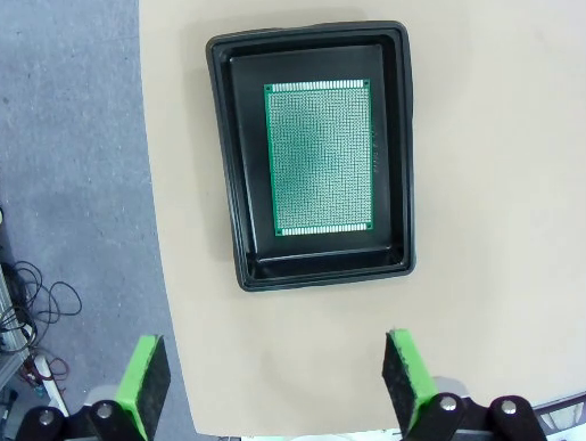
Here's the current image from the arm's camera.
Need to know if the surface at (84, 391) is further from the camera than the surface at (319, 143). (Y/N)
Y
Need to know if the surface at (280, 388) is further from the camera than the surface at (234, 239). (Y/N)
Y
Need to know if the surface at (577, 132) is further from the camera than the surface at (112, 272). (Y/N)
N
